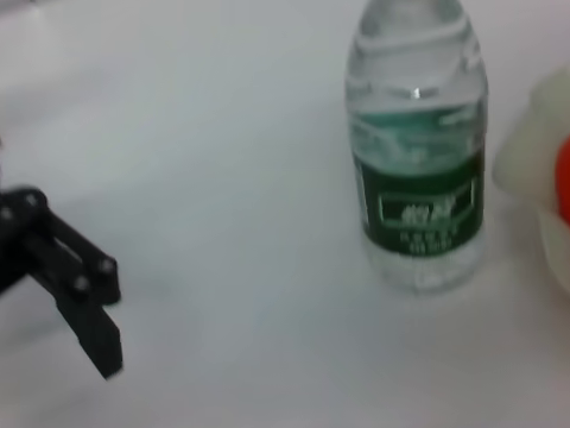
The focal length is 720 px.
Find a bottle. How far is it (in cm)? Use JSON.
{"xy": [415, 77], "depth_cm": 28.0}
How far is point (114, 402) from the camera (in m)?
0.340
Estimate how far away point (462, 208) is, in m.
0.319
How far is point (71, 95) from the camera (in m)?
0.558
